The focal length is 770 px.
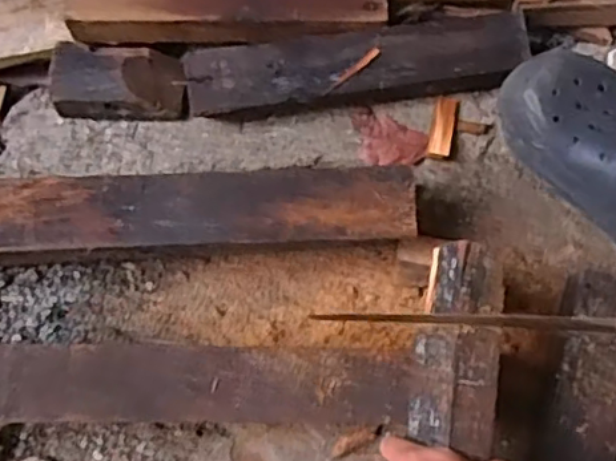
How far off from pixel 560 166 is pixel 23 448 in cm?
53.3

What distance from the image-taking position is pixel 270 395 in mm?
591

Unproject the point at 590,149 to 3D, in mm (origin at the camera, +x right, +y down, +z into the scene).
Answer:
(242, -70, 647)

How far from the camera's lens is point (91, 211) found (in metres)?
0.619

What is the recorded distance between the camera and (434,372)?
543mm

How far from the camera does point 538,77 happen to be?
0.647 meters

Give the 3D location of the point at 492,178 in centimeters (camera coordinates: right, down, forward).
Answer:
(17.5, -4.9, 71.9)

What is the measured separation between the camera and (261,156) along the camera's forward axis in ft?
2.363

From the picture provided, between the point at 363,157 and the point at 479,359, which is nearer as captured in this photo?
the point at 479,359

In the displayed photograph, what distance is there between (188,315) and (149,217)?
0.125 m

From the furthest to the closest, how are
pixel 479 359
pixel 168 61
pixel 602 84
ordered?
pixel 168 61, pixel 602 84, pixel 479 359

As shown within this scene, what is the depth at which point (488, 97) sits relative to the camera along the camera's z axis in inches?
28.78

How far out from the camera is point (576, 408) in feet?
2.029

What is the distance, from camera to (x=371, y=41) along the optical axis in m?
0.695

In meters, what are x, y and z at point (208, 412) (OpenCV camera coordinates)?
(-0.076, 0.139, 0.590)

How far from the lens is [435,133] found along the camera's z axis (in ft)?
2.337

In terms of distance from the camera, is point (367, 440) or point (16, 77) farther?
point (16, 77)

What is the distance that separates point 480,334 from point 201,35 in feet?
1.239

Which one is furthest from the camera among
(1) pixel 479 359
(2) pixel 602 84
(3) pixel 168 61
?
(3) pixel 168 61

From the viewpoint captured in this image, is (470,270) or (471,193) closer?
(470,270)

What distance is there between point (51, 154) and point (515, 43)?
438 millimetres

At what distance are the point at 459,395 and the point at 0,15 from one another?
542mm

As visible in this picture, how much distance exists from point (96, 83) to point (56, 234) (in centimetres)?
15.1
